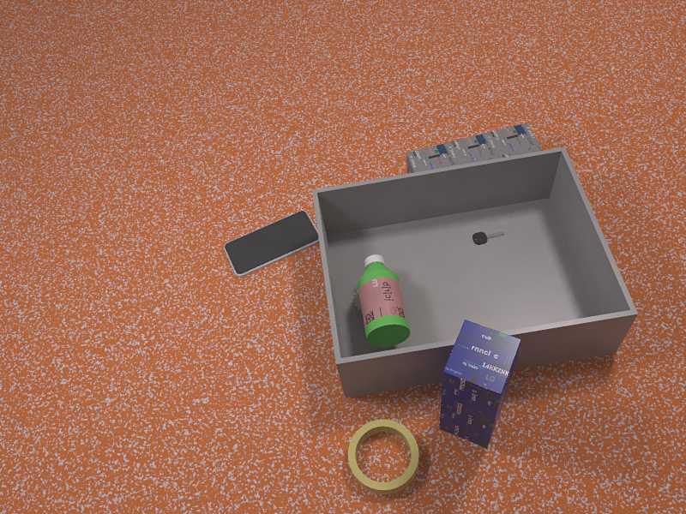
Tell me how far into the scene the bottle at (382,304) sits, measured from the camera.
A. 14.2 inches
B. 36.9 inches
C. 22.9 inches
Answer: B
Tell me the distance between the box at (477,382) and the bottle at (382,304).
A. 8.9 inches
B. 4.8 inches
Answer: A
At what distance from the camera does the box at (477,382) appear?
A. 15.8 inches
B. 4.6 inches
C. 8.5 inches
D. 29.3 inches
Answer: D
